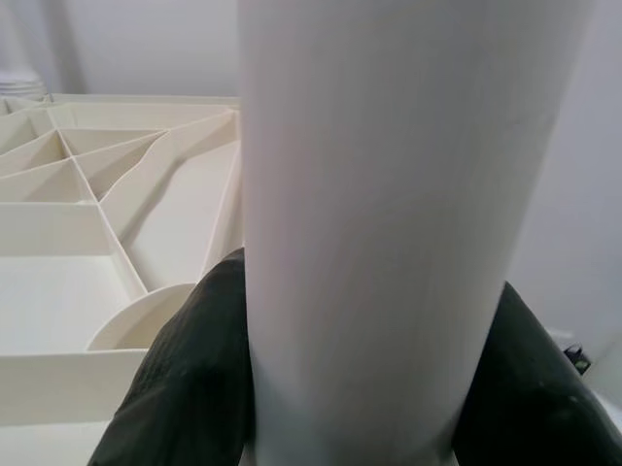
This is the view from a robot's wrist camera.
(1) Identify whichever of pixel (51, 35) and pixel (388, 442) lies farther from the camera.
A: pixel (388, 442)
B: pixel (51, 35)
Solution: B
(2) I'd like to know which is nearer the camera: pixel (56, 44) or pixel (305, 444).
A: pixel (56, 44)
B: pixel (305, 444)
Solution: B
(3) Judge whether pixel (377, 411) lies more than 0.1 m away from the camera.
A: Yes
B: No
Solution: B
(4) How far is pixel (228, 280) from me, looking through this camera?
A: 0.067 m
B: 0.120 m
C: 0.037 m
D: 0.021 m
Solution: A
